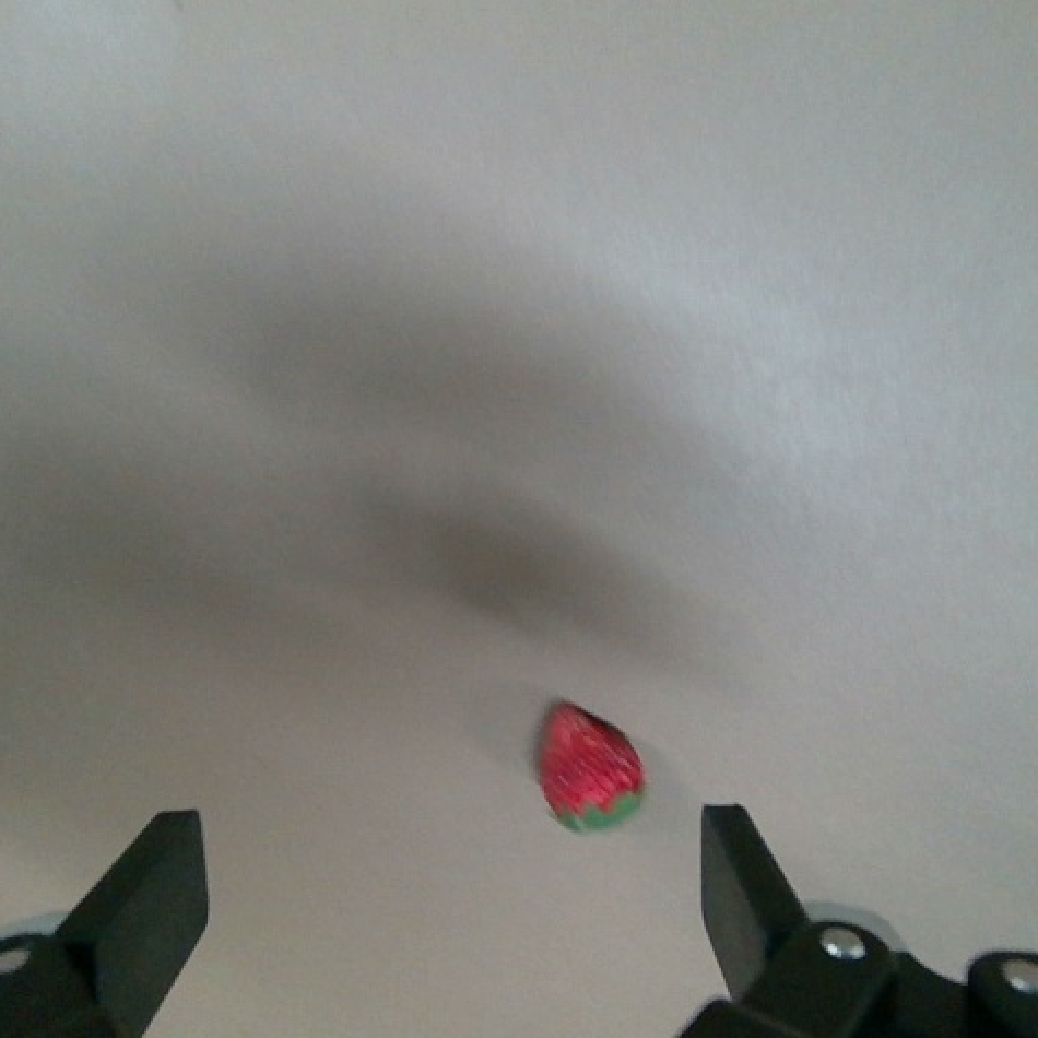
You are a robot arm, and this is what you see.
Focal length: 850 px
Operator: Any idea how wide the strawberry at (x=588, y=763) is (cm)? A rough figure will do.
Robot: 3 cm.
